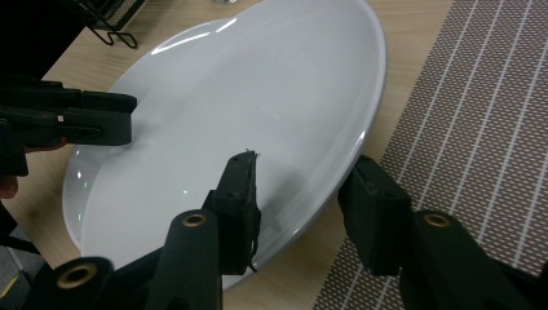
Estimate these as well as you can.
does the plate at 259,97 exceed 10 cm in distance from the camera yes
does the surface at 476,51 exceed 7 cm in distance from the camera yes
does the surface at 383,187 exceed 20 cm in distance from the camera no
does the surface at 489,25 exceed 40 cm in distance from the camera no
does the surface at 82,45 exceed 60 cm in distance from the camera no
